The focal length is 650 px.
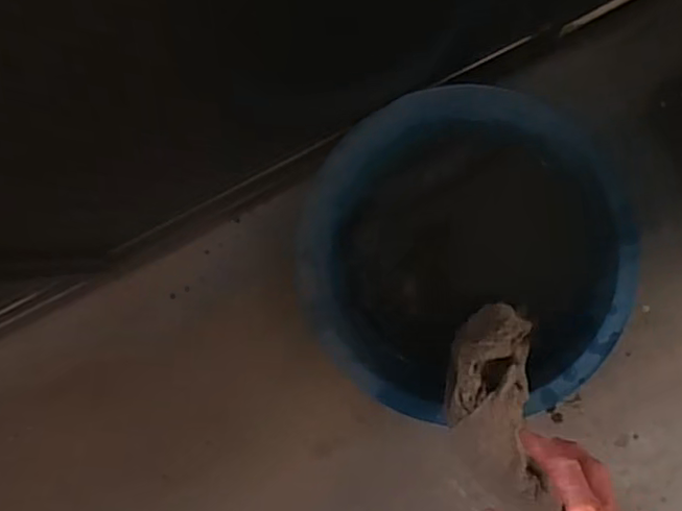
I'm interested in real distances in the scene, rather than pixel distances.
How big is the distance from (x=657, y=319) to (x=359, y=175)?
1.407 ft

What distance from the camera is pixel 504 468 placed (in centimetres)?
57.4

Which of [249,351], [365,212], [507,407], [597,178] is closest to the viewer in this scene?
[507,407]

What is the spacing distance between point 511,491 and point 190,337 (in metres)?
0.580

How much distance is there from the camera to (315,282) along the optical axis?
778mm

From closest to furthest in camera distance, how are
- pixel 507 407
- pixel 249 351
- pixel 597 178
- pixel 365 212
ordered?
pixel 507 407, pixel 597 178, pixel 365 212, pixel 249 351

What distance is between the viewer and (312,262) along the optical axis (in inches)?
30.39

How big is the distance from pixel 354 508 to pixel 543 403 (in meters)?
0.317

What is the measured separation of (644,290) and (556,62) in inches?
12.31

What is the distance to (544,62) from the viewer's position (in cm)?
80.8

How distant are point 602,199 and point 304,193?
345 millimetres

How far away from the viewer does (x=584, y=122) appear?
2.360ft

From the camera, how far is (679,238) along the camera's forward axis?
81.1 centimetres

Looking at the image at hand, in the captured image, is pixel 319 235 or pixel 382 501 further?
pixel 382 501

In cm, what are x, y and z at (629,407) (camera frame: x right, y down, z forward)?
(37.6, 19.8, 83.7)

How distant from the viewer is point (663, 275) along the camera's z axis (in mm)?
823

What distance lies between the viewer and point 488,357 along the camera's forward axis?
25.16 inches

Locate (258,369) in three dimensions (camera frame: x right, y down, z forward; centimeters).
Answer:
(-12.5, 17.3, 99.2)

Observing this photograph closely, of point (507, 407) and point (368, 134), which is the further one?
point (368, 134)

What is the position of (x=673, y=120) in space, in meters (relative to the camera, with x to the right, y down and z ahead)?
(0.407, -0.166, 0.783)

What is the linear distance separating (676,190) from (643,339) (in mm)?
195

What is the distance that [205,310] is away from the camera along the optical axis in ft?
3.091

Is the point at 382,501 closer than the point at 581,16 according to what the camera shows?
No
